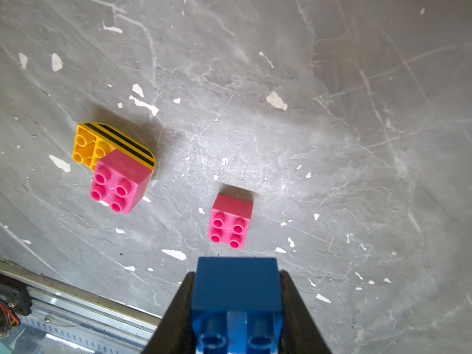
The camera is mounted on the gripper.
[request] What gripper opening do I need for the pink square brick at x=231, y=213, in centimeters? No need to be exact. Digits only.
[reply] 3
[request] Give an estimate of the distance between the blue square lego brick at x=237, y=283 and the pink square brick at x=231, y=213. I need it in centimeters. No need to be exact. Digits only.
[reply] 10
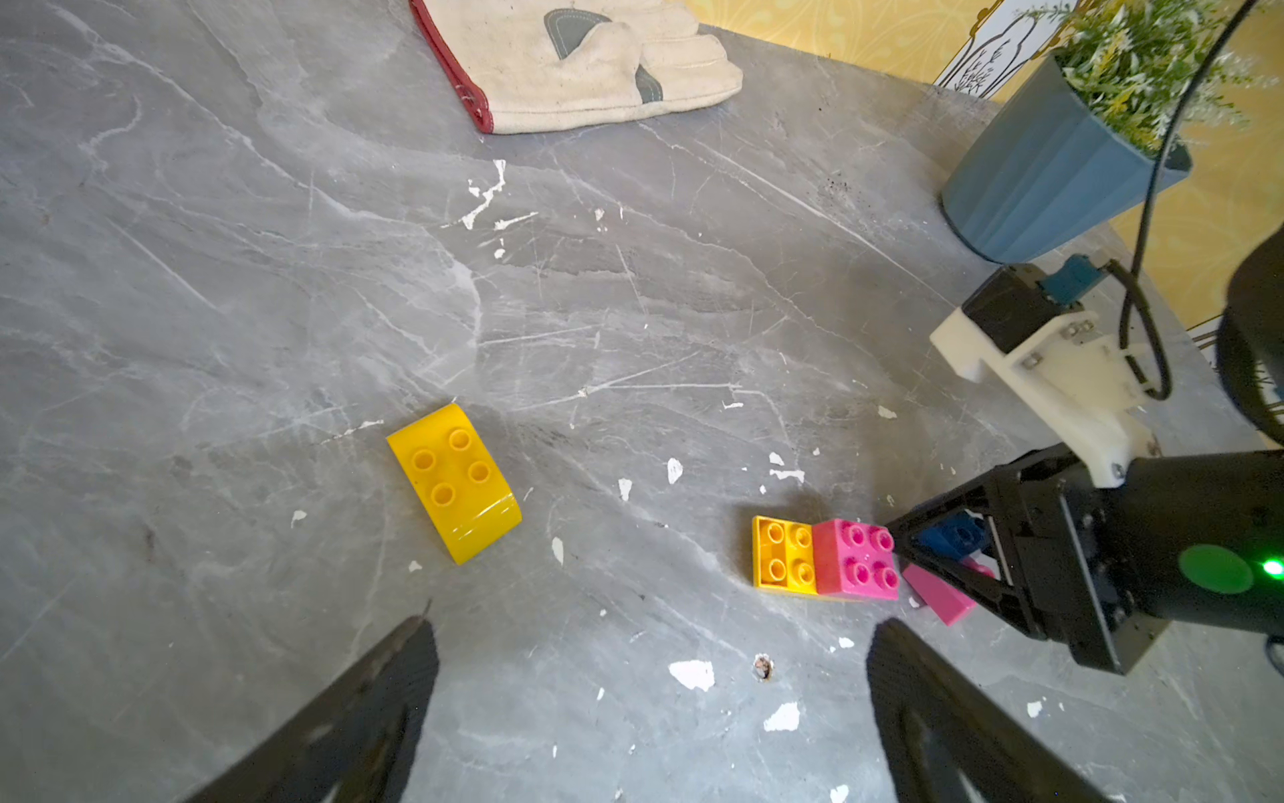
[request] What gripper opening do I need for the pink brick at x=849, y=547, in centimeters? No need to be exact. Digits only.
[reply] 4
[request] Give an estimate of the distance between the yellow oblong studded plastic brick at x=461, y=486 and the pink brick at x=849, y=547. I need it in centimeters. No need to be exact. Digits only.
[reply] 18
